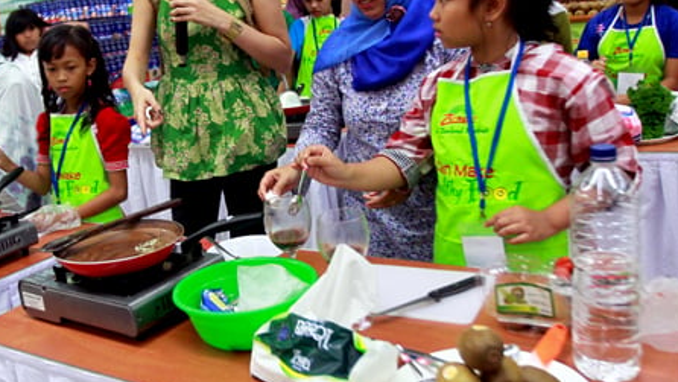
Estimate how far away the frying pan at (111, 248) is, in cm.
143.6
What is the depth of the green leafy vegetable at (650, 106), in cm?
264.6
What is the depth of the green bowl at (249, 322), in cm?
120.3
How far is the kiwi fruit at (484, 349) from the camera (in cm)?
85.7
